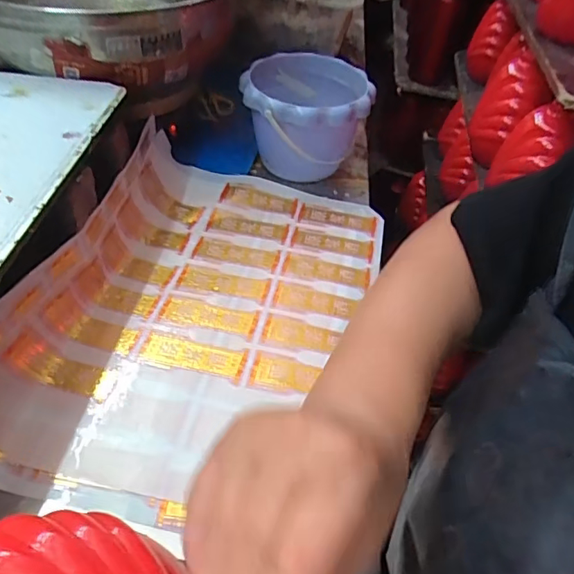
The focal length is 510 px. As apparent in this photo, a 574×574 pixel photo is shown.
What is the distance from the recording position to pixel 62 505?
36.5cm

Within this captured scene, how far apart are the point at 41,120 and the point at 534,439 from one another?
1.508 ft

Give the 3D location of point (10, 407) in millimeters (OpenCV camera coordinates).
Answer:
(-214, 93, 396)

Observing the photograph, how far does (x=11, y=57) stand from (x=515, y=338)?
527mm

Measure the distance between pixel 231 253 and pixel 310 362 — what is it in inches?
6.59

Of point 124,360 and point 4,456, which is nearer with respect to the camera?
point 4,456

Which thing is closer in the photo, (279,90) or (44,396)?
(44,396)

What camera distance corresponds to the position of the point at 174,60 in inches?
21.70

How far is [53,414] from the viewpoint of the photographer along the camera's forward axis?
0.406 m

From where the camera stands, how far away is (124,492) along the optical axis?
371 mm

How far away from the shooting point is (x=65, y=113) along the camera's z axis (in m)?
0.471

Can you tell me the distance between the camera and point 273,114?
572 millimetres

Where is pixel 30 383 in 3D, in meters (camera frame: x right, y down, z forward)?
(-0.208, 0.078, 0.417)

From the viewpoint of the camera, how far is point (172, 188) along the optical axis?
0.619m

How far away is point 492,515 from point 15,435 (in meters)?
0.335

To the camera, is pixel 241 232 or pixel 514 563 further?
pixel 241 232

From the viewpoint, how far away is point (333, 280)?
542 mm

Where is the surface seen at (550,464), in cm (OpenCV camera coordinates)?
(11.0, 7.4, 21.4)

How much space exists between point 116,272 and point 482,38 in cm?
79.2

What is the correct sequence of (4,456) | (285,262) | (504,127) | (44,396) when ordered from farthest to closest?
(504,127), (285,262), (44,396), (4,456)

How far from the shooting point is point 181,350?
1.508 feet

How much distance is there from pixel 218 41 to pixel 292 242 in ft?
1.036

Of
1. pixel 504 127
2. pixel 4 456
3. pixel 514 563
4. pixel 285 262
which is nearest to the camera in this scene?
pixel 514 563
